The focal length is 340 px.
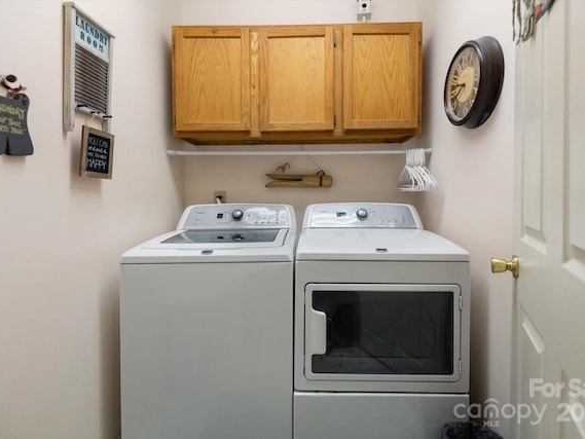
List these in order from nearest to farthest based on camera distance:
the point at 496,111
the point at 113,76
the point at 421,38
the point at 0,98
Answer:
the point at 0,98 → the point at 496,111 → the point at 113,76 → the point at 421,38

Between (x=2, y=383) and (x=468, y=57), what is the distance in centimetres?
206

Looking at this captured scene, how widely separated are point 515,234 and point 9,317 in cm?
155

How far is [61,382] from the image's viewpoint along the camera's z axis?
1264 millimetres

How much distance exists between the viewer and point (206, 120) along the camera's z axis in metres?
2.05

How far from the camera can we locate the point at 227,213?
2073mm

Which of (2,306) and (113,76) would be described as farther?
(113,76)

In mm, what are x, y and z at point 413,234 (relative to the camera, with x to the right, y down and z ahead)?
(640, 81, 1751)

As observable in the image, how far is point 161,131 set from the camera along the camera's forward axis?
6.82 feet

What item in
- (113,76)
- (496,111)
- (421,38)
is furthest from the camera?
(421,38)

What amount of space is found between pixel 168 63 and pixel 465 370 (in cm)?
234

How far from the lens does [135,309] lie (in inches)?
55.2

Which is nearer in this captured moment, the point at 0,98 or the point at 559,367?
the point at 559,367

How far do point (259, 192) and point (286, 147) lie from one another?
374mm

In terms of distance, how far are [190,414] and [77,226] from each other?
88cm

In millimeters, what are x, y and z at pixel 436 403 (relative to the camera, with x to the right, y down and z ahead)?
(584, 745, 1343)

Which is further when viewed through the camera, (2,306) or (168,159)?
(168,159)

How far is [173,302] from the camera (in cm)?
139

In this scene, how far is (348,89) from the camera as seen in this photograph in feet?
6.51

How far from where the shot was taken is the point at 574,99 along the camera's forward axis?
61cm

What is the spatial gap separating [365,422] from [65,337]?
1.21 metres

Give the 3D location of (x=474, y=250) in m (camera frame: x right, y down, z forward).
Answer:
(0.84, 0.14, 1.53)

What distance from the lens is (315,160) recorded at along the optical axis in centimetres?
240
